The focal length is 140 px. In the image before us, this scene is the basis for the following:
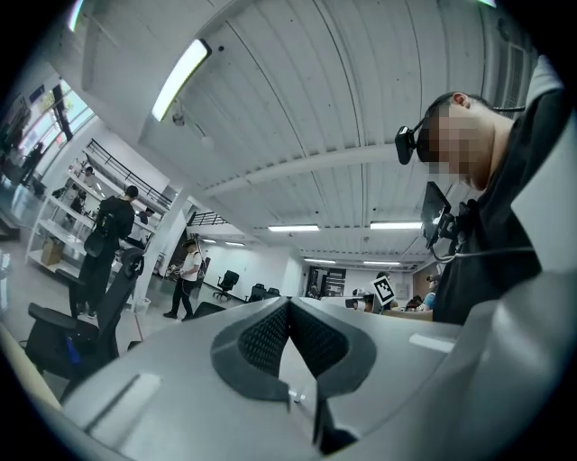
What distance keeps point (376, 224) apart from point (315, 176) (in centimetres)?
136.0

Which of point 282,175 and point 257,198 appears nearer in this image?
point 282,175

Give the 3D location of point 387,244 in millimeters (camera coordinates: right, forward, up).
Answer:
(2858, 3402, -403)

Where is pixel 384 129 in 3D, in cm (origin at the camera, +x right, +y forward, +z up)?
(107.2, 110.9, 112.9)

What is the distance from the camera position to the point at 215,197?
10.751ft

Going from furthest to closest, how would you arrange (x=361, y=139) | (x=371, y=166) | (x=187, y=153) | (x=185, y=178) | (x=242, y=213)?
1. (x=242, y=213)
2. (x=185, y=178)
3. (x=187, y=153)
4. (x=371, y=166)
5. (x=361, y=139)

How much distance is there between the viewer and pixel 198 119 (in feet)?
4.493

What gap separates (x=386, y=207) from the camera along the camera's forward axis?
7.213 feet

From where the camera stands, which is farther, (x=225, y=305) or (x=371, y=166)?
(x=225, y=305)

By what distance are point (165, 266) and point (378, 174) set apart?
5.940m

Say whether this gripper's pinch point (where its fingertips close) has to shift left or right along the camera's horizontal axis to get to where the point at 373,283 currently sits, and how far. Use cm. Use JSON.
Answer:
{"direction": "right", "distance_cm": 20.0}

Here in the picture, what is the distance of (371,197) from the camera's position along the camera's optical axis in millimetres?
2119

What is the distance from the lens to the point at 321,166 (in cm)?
164.0

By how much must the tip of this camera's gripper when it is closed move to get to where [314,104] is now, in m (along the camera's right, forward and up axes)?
(0.267, 0.998, 1.374)

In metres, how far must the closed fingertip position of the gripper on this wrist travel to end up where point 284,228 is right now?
2.960

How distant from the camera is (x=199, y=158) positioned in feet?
6.846

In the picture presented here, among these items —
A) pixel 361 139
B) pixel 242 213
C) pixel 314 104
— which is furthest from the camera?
pixel 242 213

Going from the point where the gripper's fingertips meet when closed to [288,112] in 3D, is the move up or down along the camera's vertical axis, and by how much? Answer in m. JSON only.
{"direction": "up", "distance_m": 1.375}

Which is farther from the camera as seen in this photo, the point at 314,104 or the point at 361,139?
the point at 361,139

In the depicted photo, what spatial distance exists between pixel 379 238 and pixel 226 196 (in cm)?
405.7

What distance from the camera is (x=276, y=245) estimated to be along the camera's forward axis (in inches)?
198.59

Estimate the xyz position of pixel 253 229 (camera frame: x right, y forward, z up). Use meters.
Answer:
(-1.163, 4.545, 0.047)

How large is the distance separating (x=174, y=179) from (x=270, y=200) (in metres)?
2.175

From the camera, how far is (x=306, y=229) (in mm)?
2804

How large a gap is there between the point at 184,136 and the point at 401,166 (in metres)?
3.299

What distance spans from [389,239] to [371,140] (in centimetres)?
288.6

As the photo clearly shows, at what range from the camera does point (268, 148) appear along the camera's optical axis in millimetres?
1739
